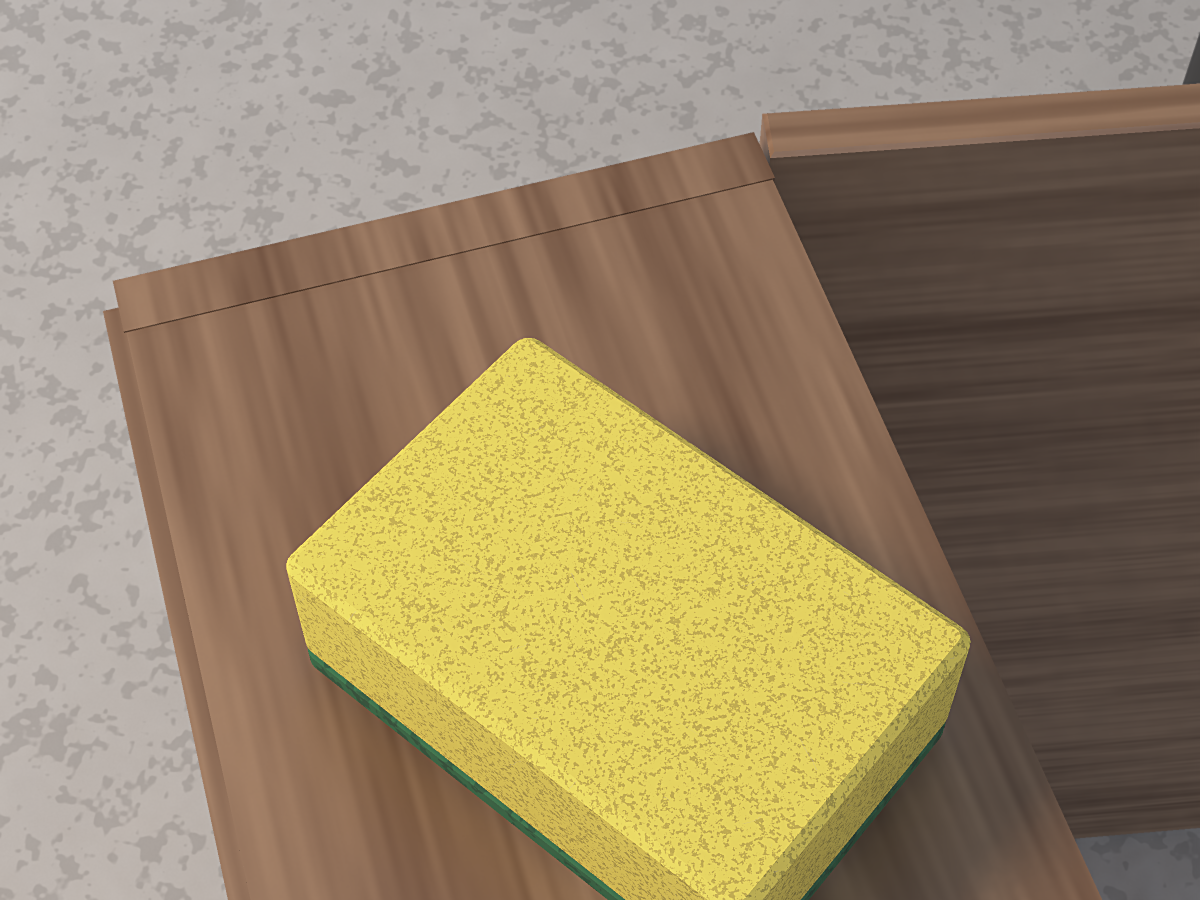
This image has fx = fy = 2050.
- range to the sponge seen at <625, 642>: 0.364 m
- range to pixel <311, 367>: 0.445 m
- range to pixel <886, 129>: 0.482 m
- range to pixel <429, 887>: 0.380 m
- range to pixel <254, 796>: 0.390 m
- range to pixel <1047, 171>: 0.492 m
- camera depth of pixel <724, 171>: 0.475 m
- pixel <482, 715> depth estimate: 0.357 m
